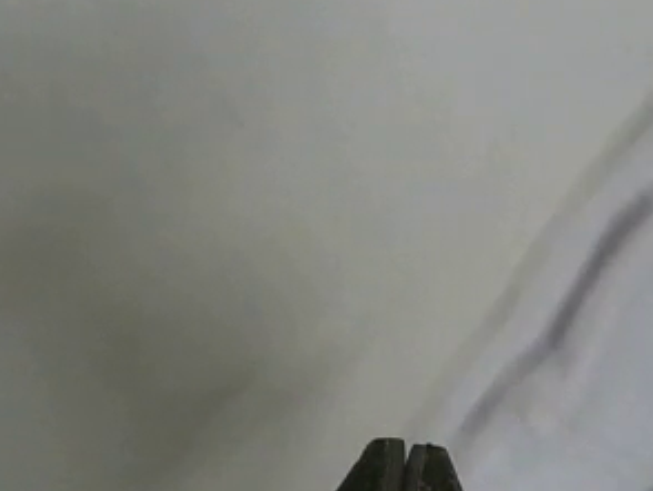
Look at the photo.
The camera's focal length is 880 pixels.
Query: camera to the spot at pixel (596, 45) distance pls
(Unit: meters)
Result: 0.210 meters.
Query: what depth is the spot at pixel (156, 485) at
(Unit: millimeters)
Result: 200 millimeters.
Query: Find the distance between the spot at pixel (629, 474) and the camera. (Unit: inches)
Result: 10.8 inches.
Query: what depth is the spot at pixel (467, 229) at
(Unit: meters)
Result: 0.212 meters.
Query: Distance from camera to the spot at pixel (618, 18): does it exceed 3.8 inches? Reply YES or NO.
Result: YES.
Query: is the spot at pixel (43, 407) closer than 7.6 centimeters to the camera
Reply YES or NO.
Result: NO.
